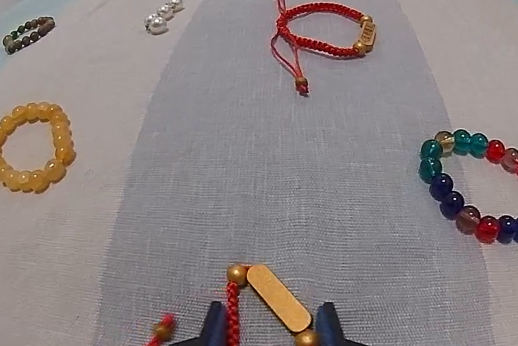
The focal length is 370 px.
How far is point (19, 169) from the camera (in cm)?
15.9
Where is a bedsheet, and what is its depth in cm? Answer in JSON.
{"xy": [74, 289], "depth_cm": 12.4}
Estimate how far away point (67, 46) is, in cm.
22.2
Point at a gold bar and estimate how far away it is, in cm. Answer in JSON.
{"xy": [271, 289], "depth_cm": 12.1}
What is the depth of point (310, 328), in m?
0.12
